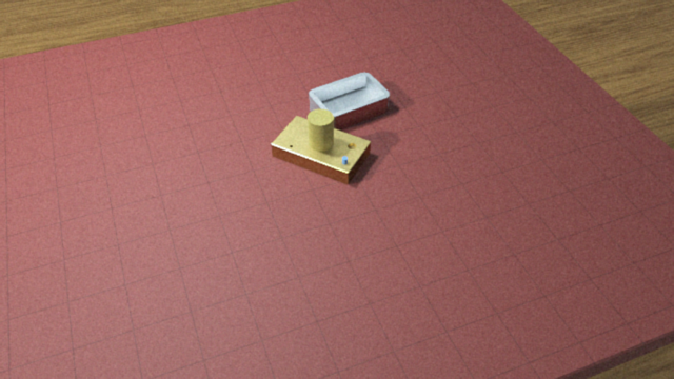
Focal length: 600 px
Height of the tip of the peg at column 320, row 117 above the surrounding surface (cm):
4
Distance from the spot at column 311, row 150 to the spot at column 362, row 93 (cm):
14
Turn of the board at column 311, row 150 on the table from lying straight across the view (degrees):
28
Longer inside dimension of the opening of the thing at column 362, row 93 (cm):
8
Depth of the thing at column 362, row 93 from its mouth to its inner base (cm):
2
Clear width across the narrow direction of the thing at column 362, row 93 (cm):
5
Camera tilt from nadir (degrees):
43
